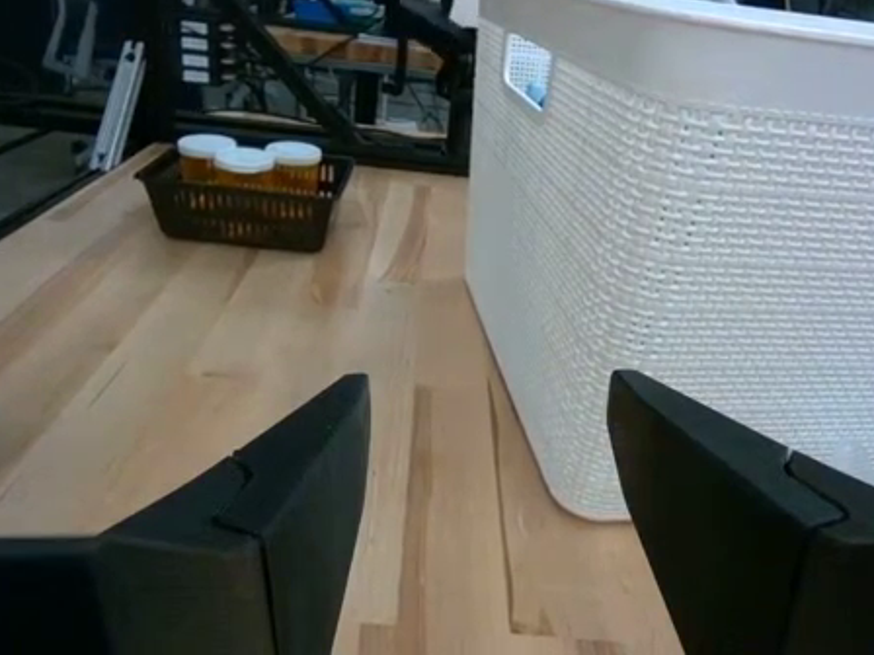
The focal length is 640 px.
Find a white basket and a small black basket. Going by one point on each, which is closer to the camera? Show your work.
White basket: at (769, 209), depth ~ 20.8 cm
Small black basket: at (205, 213), depth ~ 48.5 cm
Depths: 20.8 < 48.5
Answer: white basket
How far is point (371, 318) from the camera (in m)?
0.44
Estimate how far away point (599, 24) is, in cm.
21.8
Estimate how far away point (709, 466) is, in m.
0.07
